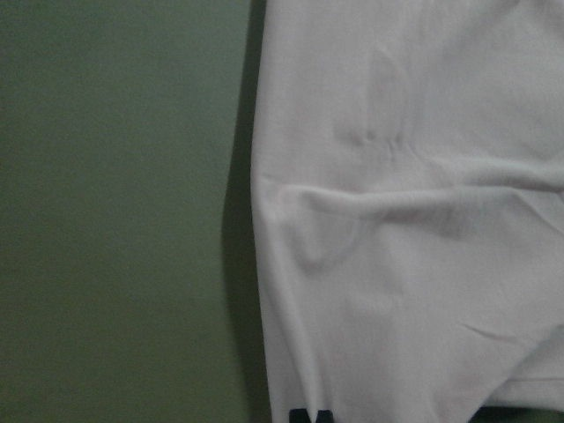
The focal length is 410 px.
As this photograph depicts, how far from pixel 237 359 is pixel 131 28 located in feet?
0.451

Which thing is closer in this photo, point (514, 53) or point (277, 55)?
point (277, 55)

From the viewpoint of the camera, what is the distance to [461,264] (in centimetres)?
19.2

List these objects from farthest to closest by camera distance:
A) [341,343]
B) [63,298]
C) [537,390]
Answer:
[537,390], [341,343], [63,298]

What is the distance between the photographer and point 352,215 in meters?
0.178

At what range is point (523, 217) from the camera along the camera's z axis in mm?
201

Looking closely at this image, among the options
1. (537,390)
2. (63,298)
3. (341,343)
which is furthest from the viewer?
(537,390)

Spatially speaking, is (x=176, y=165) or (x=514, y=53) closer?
(x=176, y=165)

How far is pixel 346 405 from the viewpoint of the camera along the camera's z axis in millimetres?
167

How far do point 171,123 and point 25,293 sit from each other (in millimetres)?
82

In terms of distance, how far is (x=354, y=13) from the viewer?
0.603 ft

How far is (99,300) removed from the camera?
0.502 feet

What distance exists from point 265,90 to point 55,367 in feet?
0.439

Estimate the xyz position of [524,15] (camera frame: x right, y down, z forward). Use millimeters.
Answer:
(123, -101, 207)

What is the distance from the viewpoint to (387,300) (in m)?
0.180

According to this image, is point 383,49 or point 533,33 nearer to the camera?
point 383,49

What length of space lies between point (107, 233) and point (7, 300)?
0.041 meters

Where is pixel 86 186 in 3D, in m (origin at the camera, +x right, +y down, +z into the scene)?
(-0.073, -0.010, 0.154)

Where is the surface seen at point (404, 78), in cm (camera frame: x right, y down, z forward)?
(5.6, -6.2, 18.8)

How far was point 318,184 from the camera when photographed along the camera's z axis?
0.175m

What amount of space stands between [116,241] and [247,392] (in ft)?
0.259

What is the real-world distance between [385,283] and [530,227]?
84 millimetres

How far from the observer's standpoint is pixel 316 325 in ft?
0.557
